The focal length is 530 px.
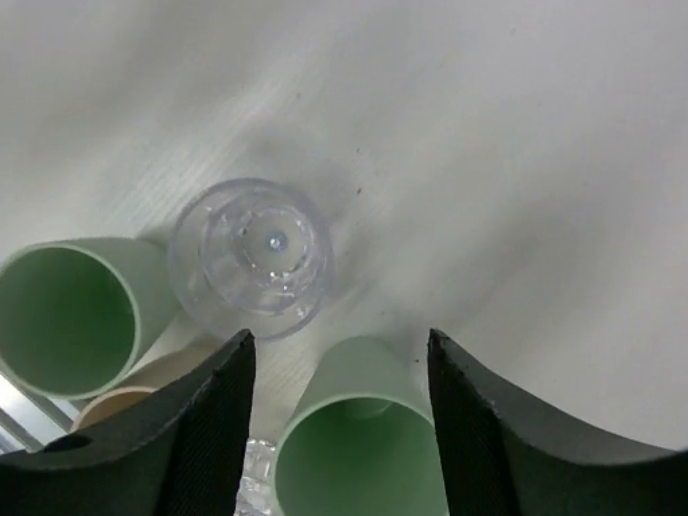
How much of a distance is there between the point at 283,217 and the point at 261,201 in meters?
0.017

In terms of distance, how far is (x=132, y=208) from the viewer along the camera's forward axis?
34.6 centimetres

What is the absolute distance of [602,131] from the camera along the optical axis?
0.334m

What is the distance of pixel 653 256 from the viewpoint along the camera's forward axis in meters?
0.345

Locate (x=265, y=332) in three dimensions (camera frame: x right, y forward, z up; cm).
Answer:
(-5.3, 35.6, -5.0)

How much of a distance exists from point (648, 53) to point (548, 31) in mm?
64

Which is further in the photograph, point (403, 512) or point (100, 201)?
point (100, 201)

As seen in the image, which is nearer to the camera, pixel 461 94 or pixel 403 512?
pixel 403 512

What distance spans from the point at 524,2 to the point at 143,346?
11.75 inches

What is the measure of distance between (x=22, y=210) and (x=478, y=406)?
35.4 cm

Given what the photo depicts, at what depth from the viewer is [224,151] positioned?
13.36 inches

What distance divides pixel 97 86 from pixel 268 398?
0.764 ft

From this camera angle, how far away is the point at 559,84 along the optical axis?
33.0cm

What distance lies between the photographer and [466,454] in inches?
3.93

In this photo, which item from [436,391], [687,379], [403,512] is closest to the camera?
[436,391]

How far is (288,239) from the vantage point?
34.6 cm

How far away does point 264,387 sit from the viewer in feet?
1.190

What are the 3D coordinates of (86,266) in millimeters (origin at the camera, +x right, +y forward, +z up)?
(-147, 301, -5)

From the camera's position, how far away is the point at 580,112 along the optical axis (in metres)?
0.333

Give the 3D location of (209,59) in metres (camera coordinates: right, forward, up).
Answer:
(-0.085, 0.331, 0.124)

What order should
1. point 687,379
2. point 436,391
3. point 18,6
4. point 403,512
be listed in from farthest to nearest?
point 687,379
point 18,6
point 403,512
point 436,391

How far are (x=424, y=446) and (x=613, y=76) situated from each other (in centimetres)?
25.4

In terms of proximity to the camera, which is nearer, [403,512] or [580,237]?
[403,512]
